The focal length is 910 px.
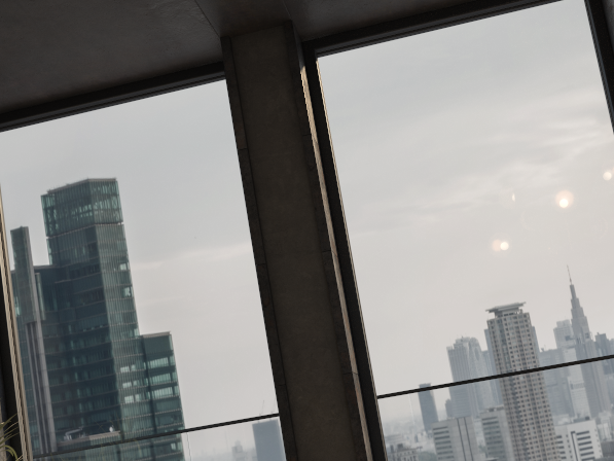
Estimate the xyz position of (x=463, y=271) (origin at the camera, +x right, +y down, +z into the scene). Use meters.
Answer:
(0.79, 0.21, 4.58)

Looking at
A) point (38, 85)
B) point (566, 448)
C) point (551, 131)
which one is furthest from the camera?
point (38, 85)

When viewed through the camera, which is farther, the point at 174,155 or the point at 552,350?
the point at 174,155

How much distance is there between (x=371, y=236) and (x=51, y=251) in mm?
1764

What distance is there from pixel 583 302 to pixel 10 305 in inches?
120

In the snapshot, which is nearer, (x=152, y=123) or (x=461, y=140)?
(x=461, y=140)

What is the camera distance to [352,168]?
15.7 ft

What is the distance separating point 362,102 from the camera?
4.86 metres

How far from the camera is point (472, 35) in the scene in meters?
4.83

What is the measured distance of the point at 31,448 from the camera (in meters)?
4.79

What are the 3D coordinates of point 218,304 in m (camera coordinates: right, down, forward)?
(-0.47, 0.39, 4.77)

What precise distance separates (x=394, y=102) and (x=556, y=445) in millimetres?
1928

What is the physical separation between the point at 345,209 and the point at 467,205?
63 centimetres

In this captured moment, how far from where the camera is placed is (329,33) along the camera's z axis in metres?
4.92

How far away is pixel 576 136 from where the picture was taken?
182 inches

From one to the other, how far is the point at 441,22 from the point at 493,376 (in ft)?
6.10

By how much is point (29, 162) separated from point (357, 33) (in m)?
1.95

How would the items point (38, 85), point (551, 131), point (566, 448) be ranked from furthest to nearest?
point (38, 85), point (551, 131), point (566, 448)

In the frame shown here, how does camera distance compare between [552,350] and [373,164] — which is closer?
[552,350]

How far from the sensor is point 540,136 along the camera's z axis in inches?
183

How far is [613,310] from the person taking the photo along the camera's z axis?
14.5 ft

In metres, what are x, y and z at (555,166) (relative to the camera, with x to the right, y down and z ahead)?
(1.25, -0.32, 4.60)

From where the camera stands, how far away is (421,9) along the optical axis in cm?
483
